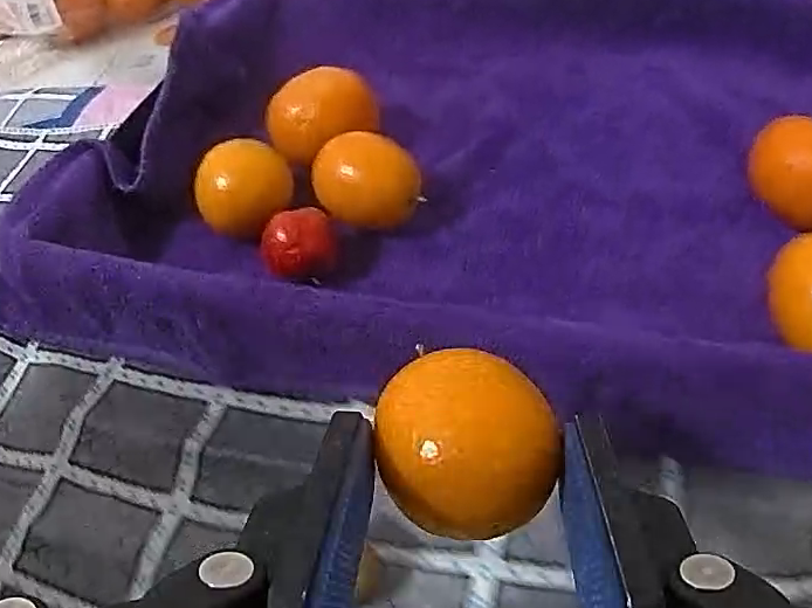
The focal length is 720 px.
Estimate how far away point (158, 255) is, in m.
0.242
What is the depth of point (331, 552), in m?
0.083
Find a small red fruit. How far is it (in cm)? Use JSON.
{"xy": [298, 241], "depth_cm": 21.4}
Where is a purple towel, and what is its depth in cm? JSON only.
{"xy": [571, 110], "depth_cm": 28.2}
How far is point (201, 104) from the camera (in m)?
0.277
